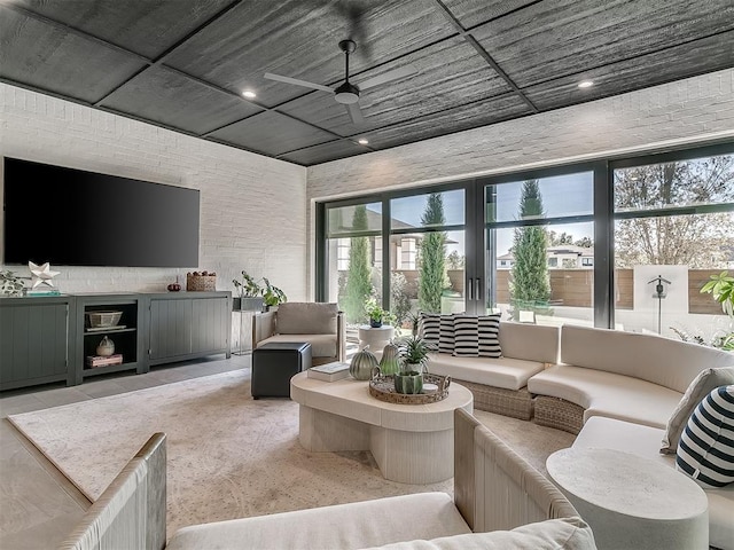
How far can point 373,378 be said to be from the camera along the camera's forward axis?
277 centimetres

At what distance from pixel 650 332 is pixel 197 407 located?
170 inches

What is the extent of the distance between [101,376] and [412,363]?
147 inches

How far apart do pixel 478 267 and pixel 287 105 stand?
2971 millimetres

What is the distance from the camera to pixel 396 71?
3.03m

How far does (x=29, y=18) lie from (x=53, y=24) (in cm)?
14

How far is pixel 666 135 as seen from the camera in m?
3.64

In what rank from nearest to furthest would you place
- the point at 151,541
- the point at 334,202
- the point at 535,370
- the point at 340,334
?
the point at 151,541 < the point at 535,370 < the point at 340,334 < the point at 334,202

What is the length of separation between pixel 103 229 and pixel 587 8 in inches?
196

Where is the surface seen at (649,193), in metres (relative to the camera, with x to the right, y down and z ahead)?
(2.79, -0.81, 3.88)

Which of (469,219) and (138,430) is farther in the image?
(469,219)

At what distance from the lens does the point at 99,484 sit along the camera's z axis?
2186 mm

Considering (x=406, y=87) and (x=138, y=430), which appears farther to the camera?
(x=406, y=87)

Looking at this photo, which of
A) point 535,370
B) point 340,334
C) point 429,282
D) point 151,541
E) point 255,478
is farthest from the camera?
point 429,282

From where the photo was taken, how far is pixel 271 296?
5867mm

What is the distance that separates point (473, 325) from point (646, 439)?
2.01 m

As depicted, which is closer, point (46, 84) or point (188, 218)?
point (46, 84)

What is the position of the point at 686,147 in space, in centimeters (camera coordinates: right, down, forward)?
(298, -119, 367)

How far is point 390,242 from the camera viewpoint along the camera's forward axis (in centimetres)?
599

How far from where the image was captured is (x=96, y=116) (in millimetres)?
4484

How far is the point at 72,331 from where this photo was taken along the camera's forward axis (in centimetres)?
394

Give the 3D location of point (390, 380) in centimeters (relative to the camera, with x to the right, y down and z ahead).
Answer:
(16, 74, 274)

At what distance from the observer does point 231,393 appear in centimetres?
384
